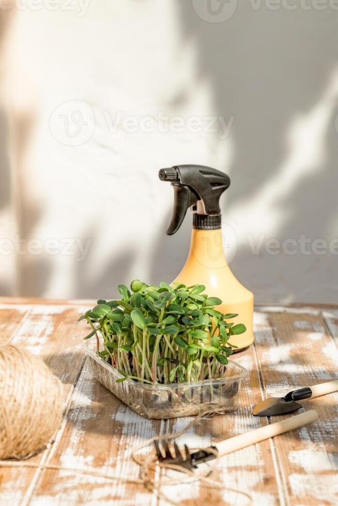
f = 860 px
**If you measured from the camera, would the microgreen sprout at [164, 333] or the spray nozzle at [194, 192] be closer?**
The microgreen sprout is the nearer one.

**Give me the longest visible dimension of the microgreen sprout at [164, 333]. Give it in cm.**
I make the microgreen sprout at [164, 333] about 17.4cm.

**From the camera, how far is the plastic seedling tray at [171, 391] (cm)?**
Around 92.3cm.

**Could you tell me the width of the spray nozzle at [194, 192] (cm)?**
9.7cm wide.

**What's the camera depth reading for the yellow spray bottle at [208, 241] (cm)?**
The yellow spray bottle at [208, 241] sits about 116.5cm away.

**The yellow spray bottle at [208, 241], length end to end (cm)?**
I'd guess 25.8cm.

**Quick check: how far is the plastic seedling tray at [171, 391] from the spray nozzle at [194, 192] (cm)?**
It's about 31.1cm.

